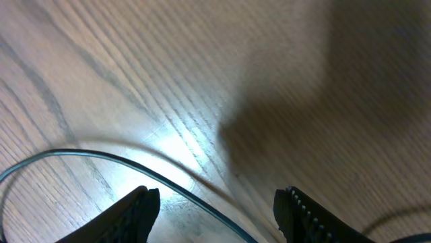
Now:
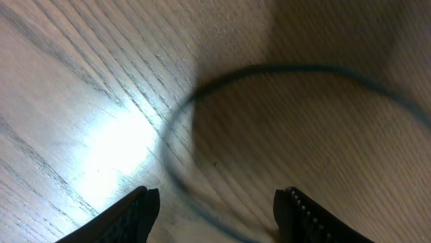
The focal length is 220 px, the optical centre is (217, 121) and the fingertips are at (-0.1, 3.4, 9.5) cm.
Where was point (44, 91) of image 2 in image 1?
[101, 109]
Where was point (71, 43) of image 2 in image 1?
[122, 71]
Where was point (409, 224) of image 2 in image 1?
out of view
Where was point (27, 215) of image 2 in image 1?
[78, 214]
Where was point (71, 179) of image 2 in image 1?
[114, 185]
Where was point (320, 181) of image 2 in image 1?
[350, 200]
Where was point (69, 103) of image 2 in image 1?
[117, 118]
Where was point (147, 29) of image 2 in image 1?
[180, 58]
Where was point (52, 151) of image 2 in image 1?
[102, 159]
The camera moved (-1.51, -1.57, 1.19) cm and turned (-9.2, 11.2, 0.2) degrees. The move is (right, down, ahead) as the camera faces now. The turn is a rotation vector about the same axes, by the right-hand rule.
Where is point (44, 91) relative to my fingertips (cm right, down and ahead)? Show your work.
Match in image 1: (101, 109)
Lens distortion: small
With the camera's turn undone = (101, 109) rotated by (9.2, -11.2, -0.2) degrees = (35, 69)
Disparity in y = 69 - 91 = -22 px
Pixels from centre = 69 - 121 = -52 px
Depth = (focal length · move down - pixels from centre · move ahead) / disparity = (220 · (-1.57) - (-52) · 1.19) / (-22) = (-345.4 - (-61.88)) / (-22) = -283.52 / (-22) = 12.9 cm
Right of the camera ≈ -10.3 cm
Down from the camera ≈ -1.8 cm
From the fingertips = (right, down, depth) - fingertips = (-10.3, -1.8, 12.9) - (-0.1, 3.4, 9.5) = (-10.2, -5.2, 3.4) cm
Is that point where the fingertips would close? no
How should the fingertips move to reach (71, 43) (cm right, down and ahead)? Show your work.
Match in image 1: (122, 71)
Lens distortion: small
With the camera's turn undone = (122, 71) rotated by (9.2, -11.2, -0.2) degrees = (58, 24)
Disparity in y = 24 - 43 = -19 px
Pixels from centre = 24 - 121 = -97 px
Depth = (focal length · move down - pixels from centre · move ahead) / disparity = (220 · (-1.57) - (-97) · 1.19) / (-19) = (-345.4 - (-115.43)) / (-19) = -229.97 / (-19) = 12.1 cm
Right of the camera ≈ -8.2 cm
Down from the camera ≈ -4.4 cm
From the fingertips = (right, down, depth) - fingertips = (-8.2, -4.4, 12.1) - (-0.1, 3.4, 9.5) = (-8.1, -7.8, 2.6) cm
Is that point where the fingertips would close? no
